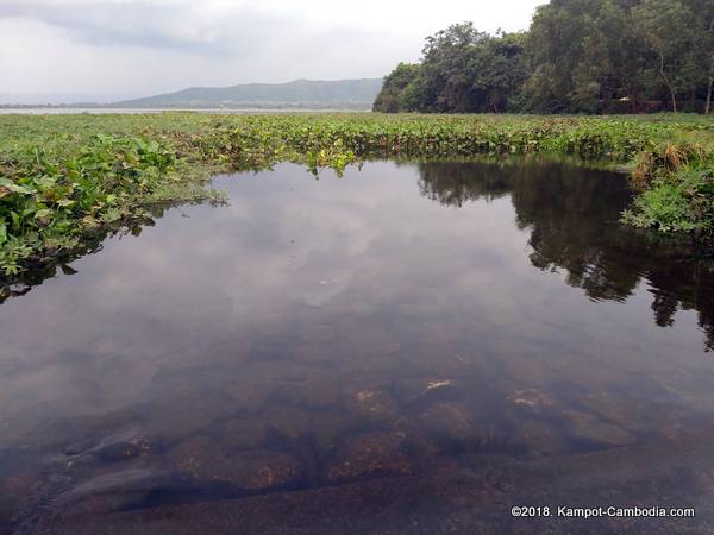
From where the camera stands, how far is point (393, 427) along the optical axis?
3500 millimetres

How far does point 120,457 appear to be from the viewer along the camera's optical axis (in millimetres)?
3219

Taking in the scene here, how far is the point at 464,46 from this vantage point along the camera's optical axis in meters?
51.7

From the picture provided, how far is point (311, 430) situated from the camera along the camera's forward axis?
348cm

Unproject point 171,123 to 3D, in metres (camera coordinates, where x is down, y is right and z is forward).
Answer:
(-6.96, -8.91, 24.55)

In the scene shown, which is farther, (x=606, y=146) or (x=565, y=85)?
(x=565, y=85)

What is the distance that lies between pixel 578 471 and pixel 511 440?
0.44m

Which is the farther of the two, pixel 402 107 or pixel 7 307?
pixel 402 107

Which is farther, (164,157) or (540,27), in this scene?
(540,27)

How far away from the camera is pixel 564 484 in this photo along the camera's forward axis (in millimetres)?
2984

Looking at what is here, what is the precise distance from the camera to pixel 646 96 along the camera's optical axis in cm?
3816

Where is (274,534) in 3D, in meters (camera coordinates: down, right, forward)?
(1.39, -0.43, 2.64)

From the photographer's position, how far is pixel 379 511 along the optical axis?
279cm

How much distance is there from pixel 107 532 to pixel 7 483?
0.83 metres

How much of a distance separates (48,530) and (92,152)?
31.8ft

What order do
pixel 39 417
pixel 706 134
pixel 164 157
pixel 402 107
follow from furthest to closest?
1. pixel 402 107
2. pixel 706 134
3. pixel 164 157
4. pixel 39 417

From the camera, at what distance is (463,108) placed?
5206cm

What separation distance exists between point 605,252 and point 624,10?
131 ft

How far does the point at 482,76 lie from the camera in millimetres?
48594

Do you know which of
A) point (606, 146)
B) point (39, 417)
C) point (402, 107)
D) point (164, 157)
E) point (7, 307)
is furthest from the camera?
point (402, 107)

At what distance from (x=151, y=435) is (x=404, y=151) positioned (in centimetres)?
1981

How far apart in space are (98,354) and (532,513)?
374 centimetres

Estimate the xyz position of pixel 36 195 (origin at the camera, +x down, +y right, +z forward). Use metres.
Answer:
(-0.99, -4.42, 7.04)
